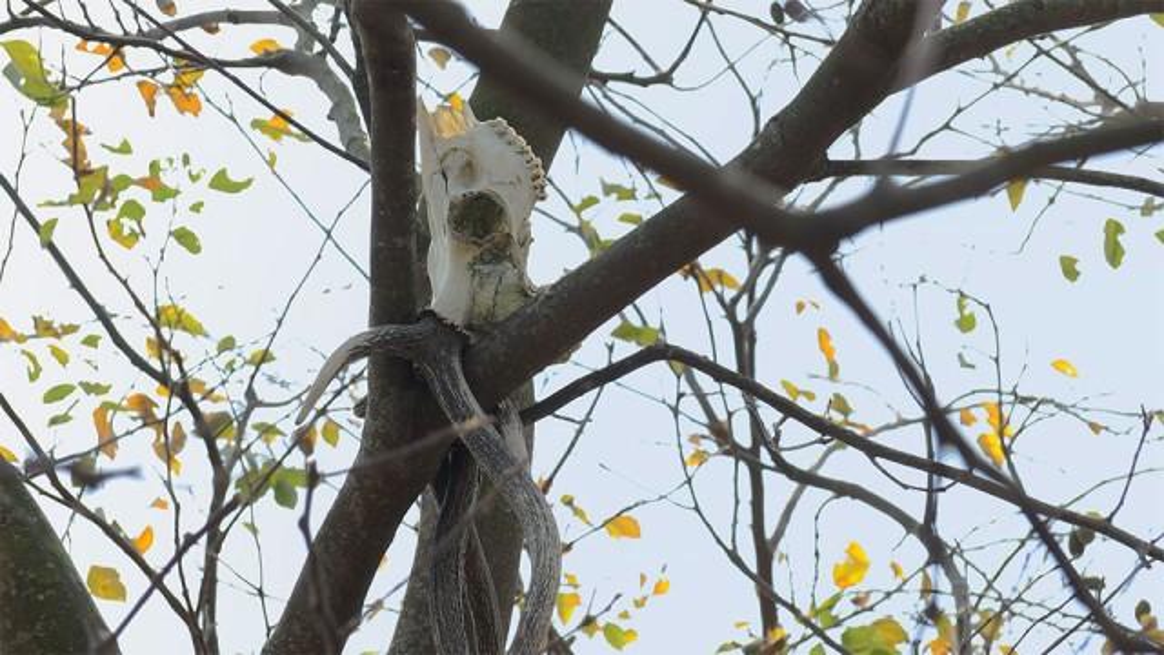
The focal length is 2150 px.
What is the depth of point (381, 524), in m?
1.96
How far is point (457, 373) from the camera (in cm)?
190.8
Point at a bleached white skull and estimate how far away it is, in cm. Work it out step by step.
Position in the image: (477, 211)
Edges: (466, 104), (486, 322)
Span in the image = sqrt((486 - 466)^2 + (322 - 104)^2) = 219 px
True span ≈ 21.0 cm
Distance = focal length * true span / span in the image = 2150 * 21.0 / 219 = 206.2 cm
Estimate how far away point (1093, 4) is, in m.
1.95
